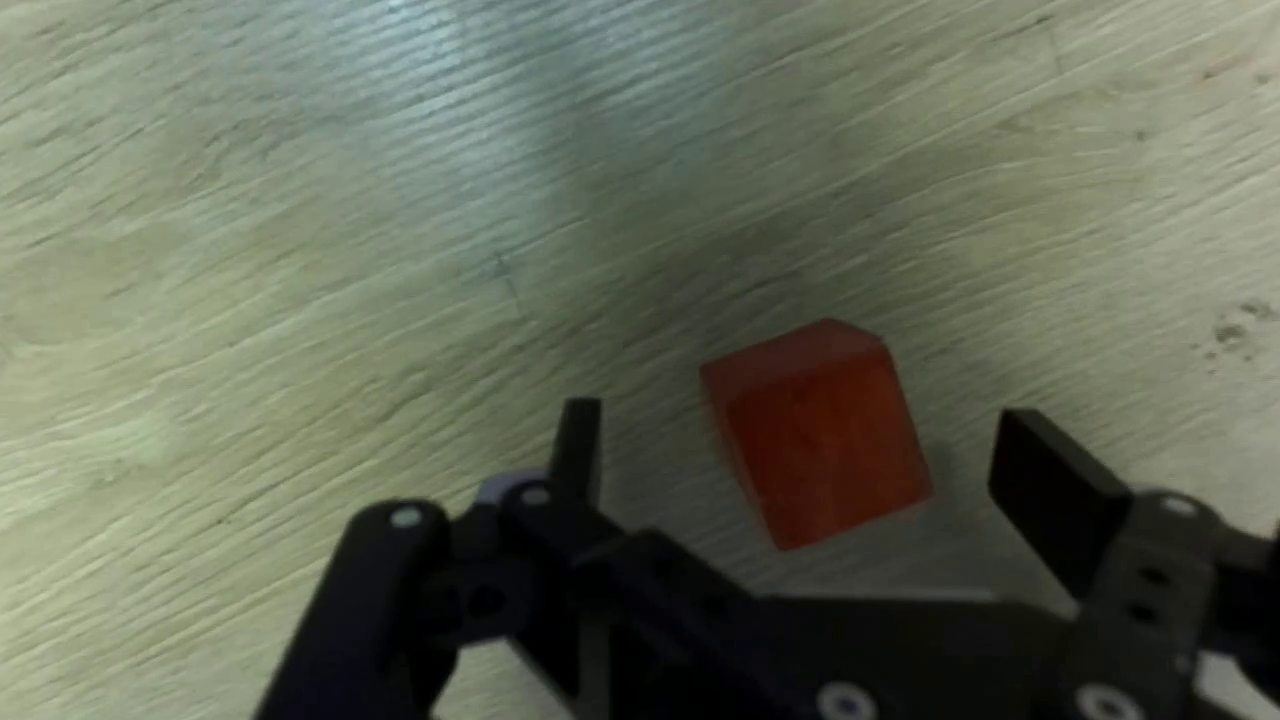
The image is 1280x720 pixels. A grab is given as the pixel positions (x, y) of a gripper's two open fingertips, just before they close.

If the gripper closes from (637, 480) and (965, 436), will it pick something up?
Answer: Yes

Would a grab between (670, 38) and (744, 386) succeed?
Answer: No

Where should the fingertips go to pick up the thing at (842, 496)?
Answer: [[681, 457], [907, 376]]

